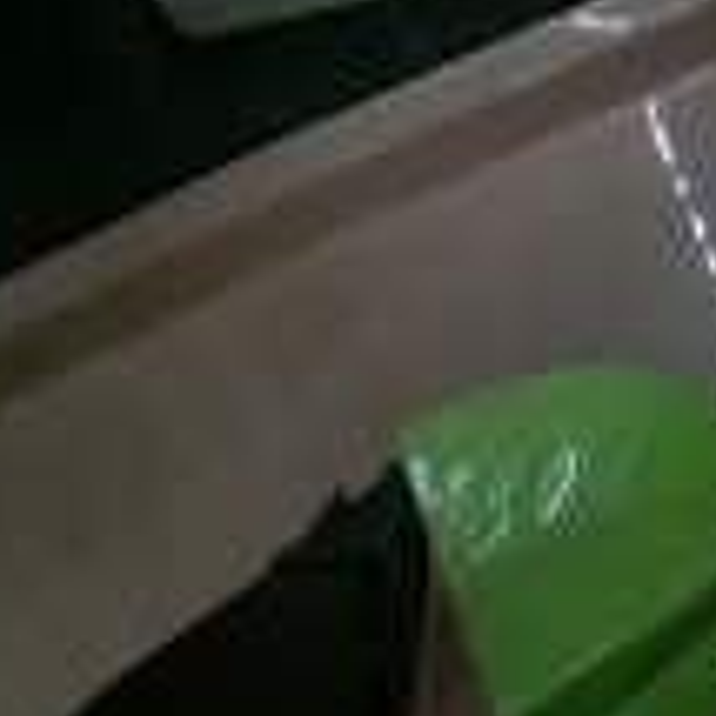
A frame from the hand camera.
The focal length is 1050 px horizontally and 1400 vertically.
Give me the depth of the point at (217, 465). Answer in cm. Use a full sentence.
Along the camera's viewing axis, the point at (217, 465) is 19.4 centimetres out.
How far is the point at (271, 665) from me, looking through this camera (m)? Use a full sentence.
The depth of the point at (271, 665) is 0.093 metres.
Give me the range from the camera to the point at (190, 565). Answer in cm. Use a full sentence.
From the lens, the point at (190, 565) is about 19.4 centimetres away.
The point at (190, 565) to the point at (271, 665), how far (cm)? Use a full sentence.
The distance from the point at (190, 565) to the point at (271, 665) is 10.3 centimetres.
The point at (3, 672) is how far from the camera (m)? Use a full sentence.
The point at (3, 672) sits 0.197 metres from the camera.
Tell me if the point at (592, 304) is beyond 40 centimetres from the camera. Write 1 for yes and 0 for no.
0
